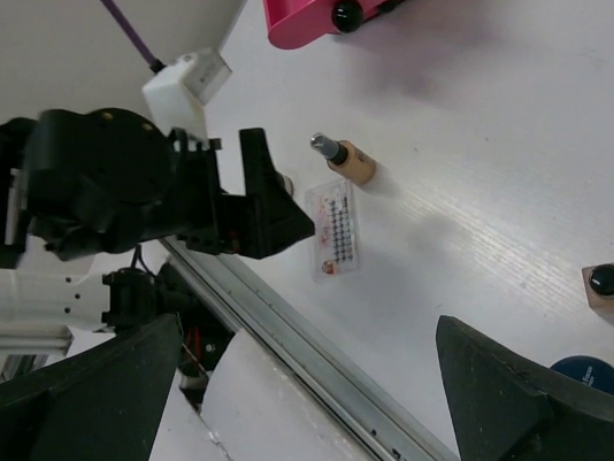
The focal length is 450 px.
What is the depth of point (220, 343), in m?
0.631
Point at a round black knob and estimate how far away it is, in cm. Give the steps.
Pixel: (348, 16)
Edges: (332, 16), (363, 16)
Span in the image = 363 - 332 = 31 px
Real span ≈ 2.9 cm
Distance from the camera = focal length · real span / span in the image = 450 · 2.9 / 31 = 42.1 cm
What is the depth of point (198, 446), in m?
0.631
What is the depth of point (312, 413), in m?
0.523
